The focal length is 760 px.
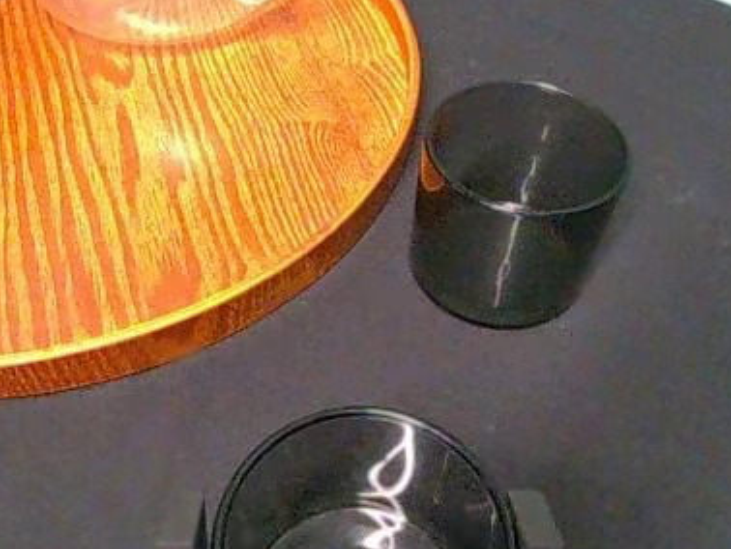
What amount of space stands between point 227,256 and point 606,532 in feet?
0.520

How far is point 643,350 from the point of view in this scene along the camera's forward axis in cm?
26.4

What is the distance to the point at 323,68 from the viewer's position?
35.5 centimetres

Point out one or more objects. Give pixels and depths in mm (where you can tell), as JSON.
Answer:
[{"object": "tray", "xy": [95, 198], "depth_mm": 300}, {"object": "glass", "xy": [364, 536]}]

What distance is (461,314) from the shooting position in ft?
0.879

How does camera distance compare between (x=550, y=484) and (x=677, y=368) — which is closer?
(x=550, y=484)

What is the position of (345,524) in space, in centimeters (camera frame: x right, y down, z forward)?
(-0.5, 6.5, 19.6)

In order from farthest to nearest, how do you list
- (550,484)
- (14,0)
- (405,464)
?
1. (14,0)
2. (550,484)
3. (405,464)

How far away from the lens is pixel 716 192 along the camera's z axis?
0.313 metres

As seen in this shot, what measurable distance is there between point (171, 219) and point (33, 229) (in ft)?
0.174

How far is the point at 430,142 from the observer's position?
0.823 feet

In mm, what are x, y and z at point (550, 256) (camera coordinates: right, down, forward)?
(58, -6, 244)

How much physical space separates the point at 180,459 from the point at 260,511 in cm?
5.8

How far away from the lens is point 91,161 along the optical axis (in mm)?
313

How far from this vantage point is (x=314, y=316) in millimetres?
270

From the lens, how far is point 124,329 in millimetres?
241

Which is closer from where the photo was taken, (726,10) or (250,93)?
(250,93)

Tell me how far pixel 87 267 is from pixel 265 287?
0.071m
